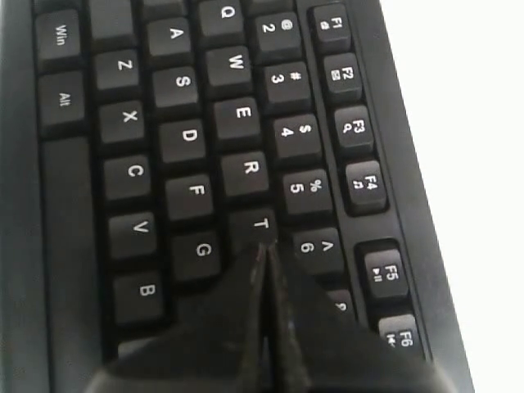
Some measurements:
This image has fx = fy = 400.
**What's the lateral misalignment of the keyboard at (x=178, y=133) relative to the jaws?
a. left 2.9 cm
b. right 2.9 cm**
a.

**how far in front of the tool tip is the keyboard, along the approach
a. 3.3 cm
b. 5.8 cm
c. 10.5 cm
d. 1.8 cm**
a.

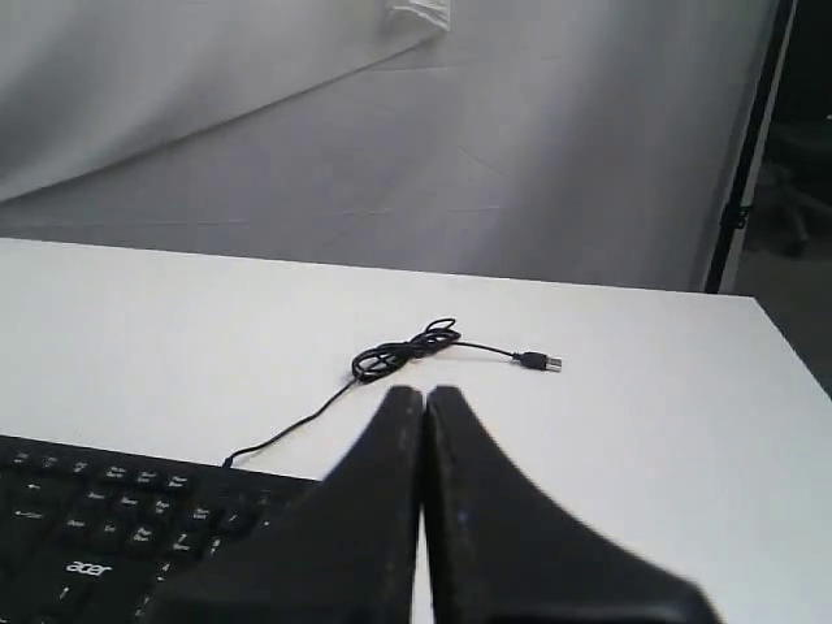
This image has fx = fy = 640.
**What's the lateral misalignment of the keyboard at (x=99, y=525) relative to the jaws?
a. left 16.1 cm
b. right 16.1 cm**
a.

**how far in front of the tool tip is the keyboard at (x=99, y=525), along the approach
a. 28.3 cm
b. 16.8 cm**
b.

